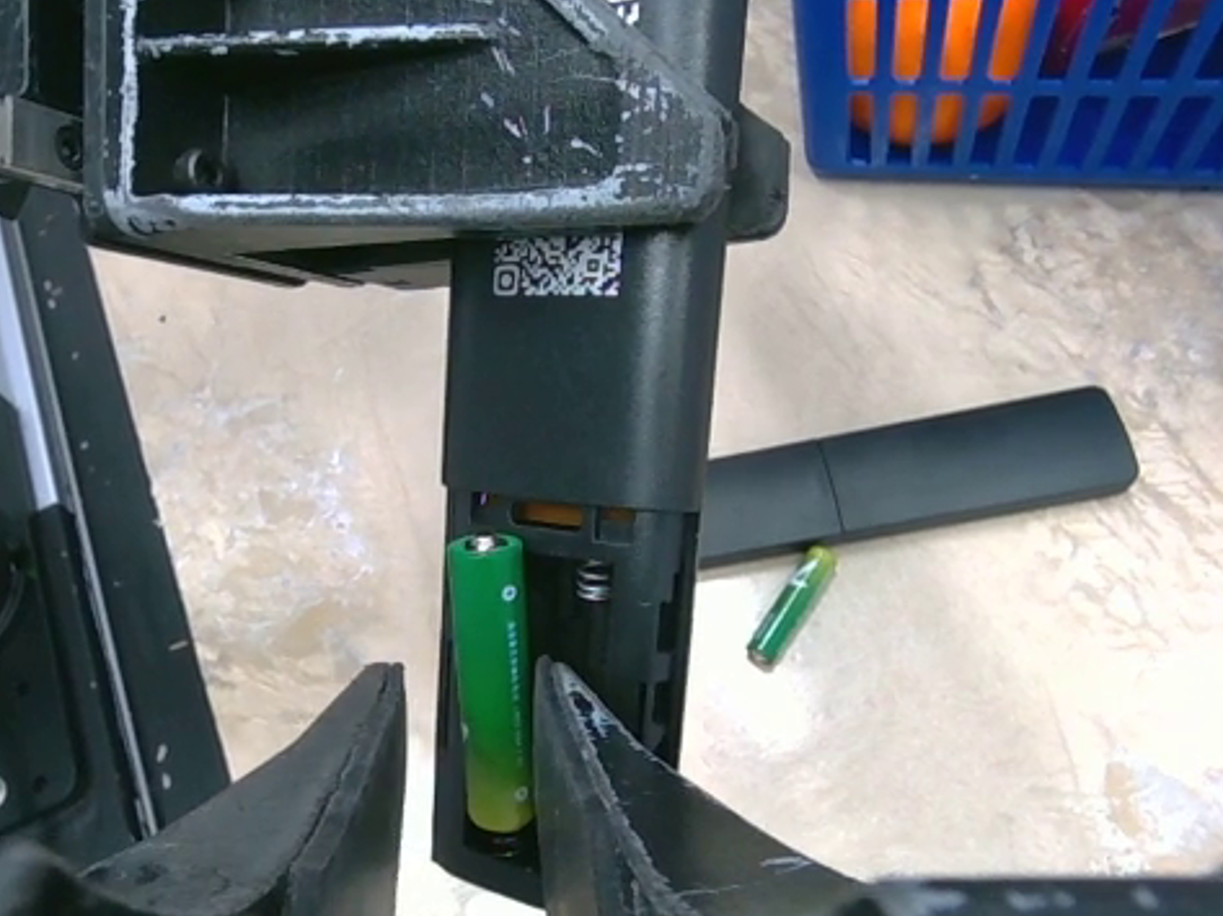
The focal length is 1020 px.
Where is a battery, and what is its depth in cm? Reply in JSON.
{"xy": [487, 560], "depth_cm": 13.4}
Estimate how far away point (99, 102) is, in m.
0.136
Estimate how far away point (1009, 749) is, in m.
0.310
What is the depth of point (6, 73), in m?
0.140
